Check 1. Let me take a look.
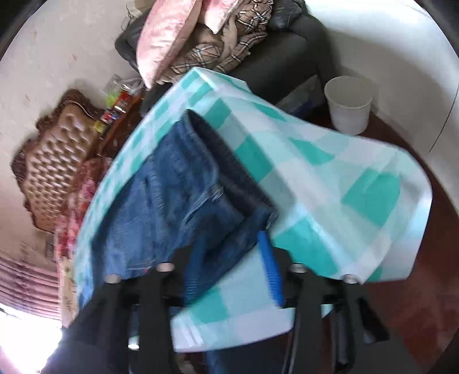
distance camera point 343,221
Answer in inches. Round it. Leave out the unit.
5
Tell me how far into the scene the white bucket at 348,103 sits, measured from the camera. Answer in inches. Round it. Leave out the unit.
25
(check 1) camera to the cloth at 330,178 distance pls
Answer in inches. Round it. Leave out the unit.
7
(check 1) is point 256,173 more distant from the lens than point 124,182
No.
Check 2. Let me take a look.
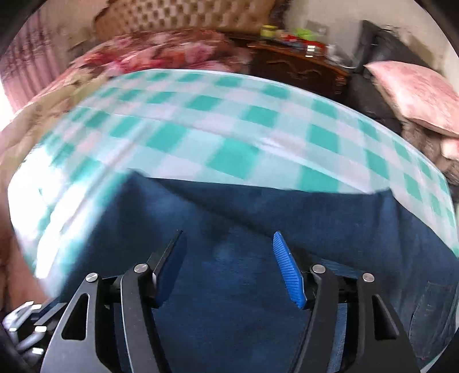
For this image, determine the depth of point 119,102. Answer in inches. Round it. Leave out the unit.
13
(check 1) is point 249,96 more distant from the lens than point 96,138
No.
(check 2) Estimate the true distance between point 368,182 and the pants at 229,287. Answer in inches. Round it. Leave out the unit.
10
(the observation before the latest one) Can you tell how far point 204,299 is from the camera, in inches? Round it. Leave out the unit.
7
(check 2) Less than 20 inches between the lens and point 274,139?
Yes.
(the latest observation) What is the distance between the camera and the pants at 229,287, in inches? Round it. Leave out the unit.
5
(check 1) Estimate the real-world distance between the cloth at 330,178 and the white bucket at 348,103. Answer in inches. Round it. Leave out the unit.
29
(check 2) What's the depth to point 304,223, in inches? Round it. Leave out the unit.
7
